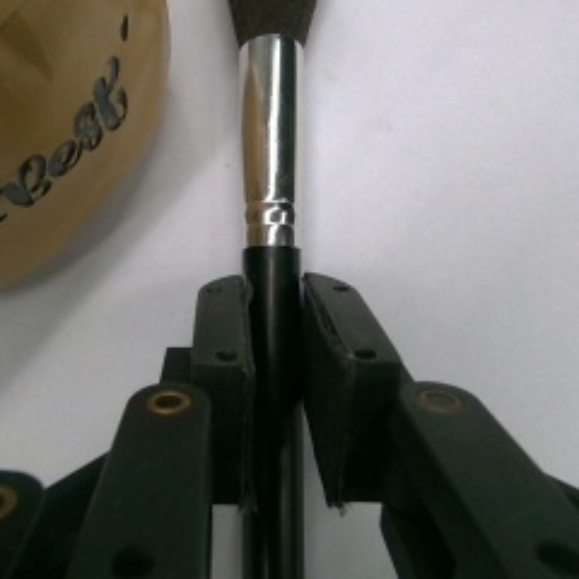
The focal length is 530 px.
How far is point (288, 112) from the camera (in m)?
0.097
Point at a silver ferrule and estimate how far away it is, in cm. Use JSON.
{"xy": [271, 54], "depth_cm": 9.8}
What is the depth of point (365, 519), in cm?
10.2
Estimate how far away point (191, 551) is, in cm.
4.5
